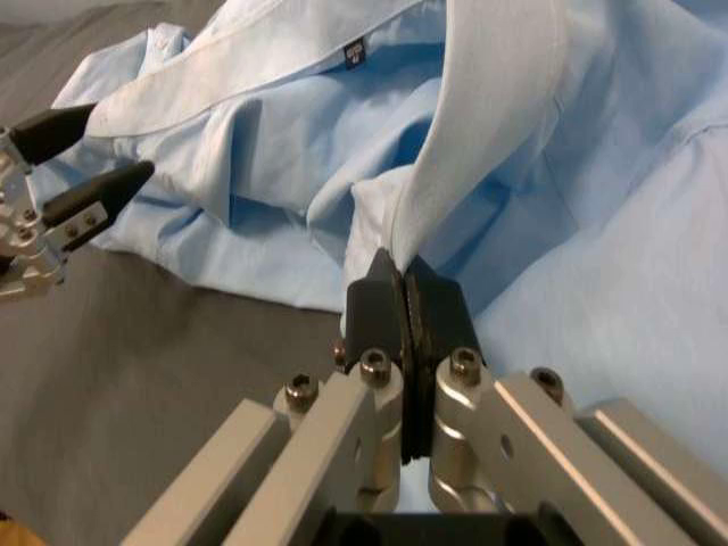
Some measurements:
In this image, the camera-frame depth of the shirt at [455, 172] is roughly 5 inches.
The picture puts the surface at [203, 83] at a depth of 10 inches.
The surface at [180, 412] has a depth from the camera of 10 inches.
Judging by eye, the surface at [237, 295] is 11 inches from the camera.
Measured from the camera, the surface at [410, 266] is 5 inches away.
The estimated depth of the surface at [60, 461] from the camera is 11 inches.
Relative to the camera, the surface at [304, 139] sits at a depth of 9 inches.
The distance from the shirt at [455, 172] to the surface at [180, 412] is 9 inches.
